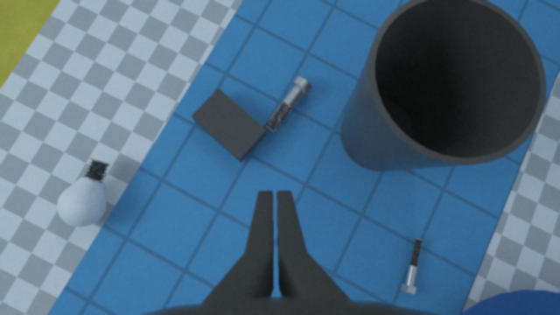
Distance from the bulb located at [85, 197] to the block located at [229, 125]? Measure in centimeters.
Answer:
A string stretched from the block located at [229, 125] to the bulb located at [85, 197] would measure 10.2 centimeters.
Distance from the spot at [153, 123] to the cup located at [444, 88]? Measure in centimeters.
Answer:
A string stretched from the cup located at [444, 88] to the spot at [153, 123] would measure 20.0 centimeters.
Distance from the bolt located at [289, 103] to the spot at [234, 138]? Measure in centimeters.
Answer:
A string stretched from the spot at [234, 138] to the bolt located at [289, 103] would measure 4.7 centimeters.
